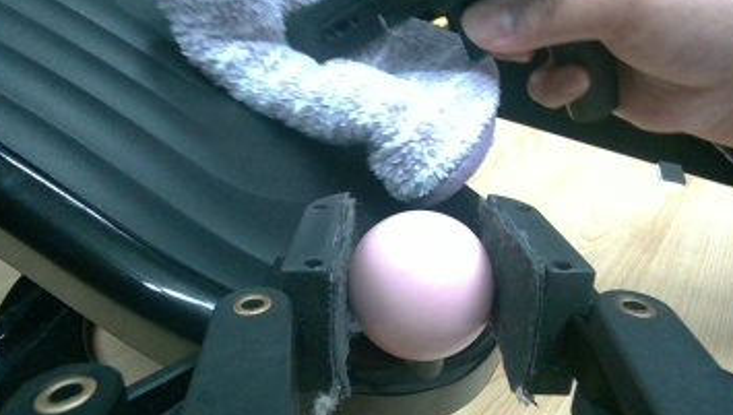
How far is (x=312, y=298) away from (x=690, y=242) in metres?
0.38

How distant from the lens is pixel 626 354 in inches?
2.24

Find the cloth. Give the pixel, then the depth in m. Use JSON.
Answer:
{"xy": [393, 104], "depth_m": 0.168}

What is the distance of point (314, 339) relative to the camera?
75 mm

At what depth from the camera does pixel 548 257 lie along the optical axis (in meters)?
0.07

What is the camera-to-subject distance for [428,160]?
0.534 ft

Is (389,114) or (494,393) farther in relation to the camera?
(494,393)

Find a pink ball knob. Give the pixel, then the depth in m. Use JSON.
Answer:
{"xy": [418, 281], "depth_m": 0.084}

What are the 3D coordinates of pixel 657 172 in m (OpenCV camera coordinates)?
(0.300, -0.036, 0.453)

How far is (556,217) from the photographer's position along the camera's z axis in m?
0.37

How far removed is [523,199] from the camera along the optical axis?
0.40 metres

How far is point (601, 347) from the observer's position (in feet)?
0.20

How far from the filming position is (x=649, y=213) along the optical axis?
38.3 centimetres

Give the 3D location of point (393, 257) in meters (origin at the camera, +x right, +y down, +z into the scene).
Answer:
(0.005, 0.010, 0.087)

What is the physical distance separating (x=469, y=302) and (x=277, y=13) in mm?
154

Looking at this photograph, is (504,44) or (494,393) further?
(494,393)

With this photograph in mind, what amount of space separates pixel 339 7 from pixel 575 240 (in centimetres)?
26.2

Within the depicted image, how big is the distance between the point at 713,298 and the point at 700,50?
0.21 m

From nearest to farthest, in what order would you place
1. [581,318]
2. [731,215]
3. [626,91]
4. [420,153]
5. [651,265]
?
[581,318] < [420,153] < [626,91] < [651,265] < [731,215]
